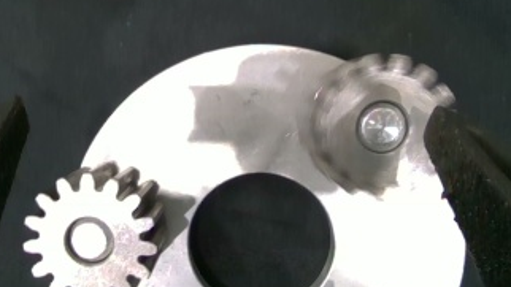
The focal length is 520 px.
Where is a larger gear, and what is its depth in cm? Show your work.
Location: (373, 127)
Edge pixels: (345, 188), (403, 55)
Span in the image = √((403 − 345)² + (188 − 55)²) = 145 px
Physical span ≈ 4.4 cm
Depth = focal length × physical span / span in the image = 520 × 4.4 / 145 = 15.8 cm
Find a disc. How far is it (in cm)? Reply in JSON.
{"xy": [399, 270], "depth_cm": 17.4}
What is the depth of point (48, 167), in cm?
19.6
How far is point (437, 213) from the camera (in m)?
0.172
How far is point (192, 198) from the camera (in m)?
0.178
